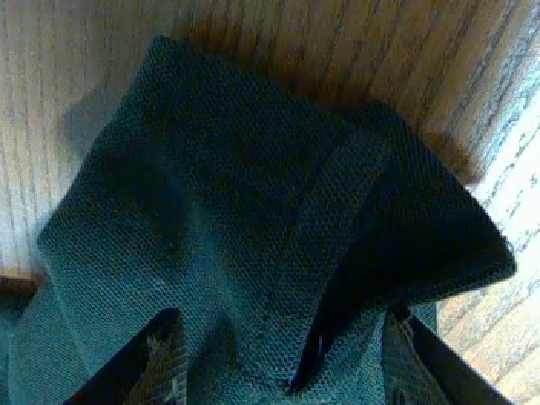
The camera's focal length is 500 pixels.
From the gripper's perspective, how far above or below its aim is the dark fabric at (263, 214)?

2.3 centimetres up

Measure the sideways offset of the dark fabric at (263, 214) from the jaws.

0.3 centimetres to the left

How much more forward travel do the fingers need to be level with the dark fabric at (263, 214)?

Around 1.0 centimetres

